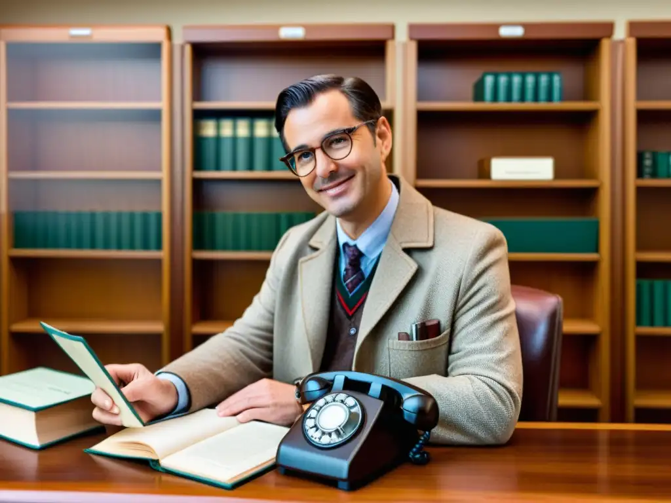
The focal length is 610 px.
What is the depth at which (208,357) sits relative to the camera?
1476 millimetres

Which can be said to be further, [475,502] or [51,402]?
[51,402]

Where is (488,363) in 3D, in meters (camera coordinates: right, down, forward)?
(0.31, 0.23, 1.25)

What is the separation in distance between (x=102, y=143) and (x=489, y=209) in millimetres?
2211

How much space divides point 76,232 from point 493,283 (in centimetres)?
255

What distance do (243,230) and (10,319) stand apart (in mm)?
1325

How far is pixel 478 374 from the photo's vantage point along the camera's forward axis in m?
1.24

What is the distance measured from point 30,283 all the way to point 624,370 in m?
3.26

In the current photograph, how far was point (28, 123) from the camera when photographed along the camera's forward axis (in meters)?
3.41

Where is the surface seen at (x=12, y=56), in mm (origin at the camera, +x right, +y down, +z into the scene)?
(-1727, -1041, 3273)

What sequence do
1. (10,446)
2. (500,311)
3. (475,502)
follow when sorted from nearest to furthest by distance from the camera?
(475,502) < (10,446) < (500,311)

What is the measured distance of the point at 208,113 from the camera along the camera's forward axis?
10.8 feet

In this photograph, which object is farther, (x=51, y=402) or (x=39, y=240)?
(x=39, y=240)

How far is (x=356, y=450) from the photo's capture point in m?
0.89

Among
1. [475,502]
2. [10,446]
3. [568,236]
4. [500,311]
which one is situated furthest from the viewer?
[568,236]

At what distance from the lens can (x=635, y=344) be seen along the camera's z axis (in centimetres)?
318

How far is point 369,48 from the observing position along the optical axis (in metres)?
3.29

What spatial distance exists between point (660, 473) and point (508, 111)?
2.54m

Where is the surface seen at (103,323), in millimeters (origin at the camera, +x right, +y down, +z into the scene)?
(-1278, 398, 3371)

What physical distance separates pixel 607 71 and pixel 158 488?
2.88 metres

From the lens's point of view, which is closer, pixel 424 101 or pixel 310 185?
pixel 310 185

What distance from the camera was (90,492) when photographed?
2.83ft

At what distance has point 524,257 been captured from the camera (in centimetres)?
308
